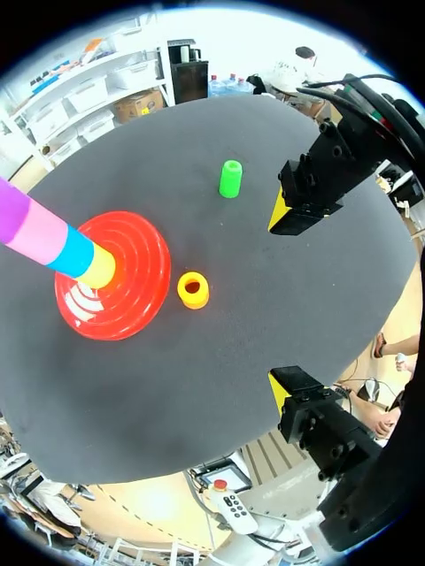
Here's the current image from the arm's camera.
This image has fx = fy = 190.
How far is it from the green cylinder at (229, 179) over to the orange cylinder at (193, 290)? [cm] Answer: ~15.0 centimetres.
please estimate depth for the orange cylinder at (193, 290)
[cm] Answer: ~17.6 centimetres.
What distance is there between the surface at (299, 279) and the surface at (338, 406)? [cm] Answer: ~19.7 centimetres.
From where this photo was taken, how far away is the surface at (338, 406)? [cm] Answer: ~5.0 centimetres.
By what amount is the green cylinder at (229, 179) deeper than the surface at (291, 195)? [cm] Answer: ~13.6 centimetres.
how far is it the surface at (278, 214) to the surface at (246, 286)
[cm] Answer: ~13.6 centimetres.
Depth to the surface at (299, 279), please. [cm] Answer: ~22.2 centimetres.
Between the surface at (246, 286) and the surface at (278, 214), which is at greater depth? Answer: The surface at (246, 286).
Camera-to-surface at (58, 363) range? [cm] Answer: ~20.1 centimetres.
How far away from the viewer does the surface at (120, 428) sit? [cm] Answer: ~19.0 centimetres.
